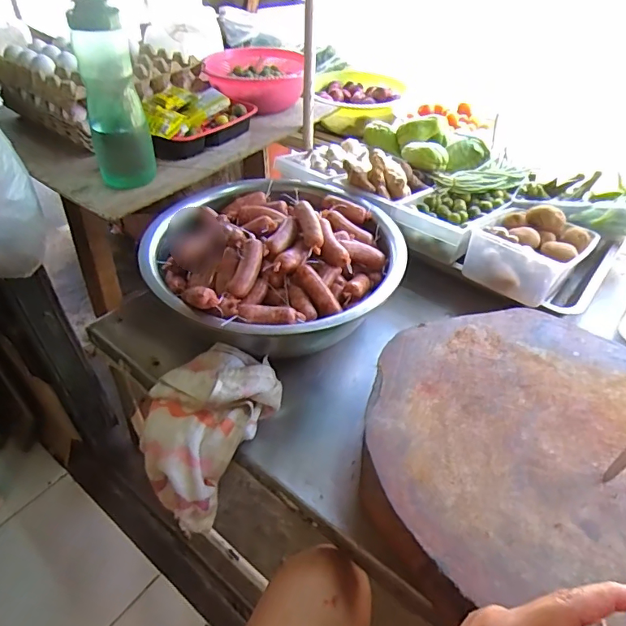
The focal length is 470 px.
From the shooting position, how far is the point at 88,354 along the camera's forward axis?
1.069m

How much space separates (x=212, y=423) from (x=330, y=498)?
16.4 cm

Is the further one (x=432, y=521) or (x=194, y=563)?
(x=194, y=563)

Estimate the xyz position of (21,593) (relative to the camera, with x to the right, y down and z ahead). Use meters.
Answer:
(-0.685, 0.659, 1.106)

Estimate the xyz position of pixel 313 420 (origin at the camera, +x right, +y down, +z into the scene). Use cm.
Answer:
(0.1, 14.0, 61.8)

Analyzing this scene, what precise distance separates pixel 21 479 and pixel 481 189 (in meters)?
1.291

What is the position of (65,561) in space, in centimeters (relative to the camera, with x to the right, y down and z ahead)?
(-60.6, 60.9, 115.3)

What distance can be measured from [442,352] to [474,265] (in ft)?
0.727

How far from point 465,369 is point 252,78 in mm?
780

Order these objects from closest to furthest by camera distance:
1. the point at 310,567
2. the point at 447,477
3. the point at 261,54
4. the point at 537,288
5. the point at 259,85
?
the point at 447,477 < the point at 310,567 < the point at 537,288 < the point at 259,85 < the point at 261,54

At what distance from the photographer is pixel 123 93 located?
68.4cm

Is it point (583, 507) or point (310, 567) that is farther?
point (310, 567)

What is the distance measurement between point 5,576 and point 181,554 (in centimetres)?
42.5

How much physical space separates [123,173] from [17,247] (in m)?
0.226

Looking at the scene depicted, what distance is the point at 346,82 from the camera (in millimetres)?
1315

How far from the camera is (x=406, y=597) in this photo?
46.9cm

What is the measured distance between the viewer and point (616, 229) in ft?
2.693

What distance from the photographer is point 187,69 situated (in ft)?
3.001

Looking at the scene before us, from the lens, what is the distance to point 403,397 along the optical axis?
0.522 metres

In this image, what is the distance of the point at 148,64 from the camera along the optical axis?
2.972ft

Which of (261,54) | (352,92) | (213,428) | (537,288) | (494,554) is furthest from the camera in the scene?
(352,92)

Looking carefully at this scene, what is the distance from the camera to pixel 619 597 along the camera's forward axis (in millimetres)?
262

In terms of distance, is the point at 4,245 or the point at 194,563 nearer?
the point at 4,245
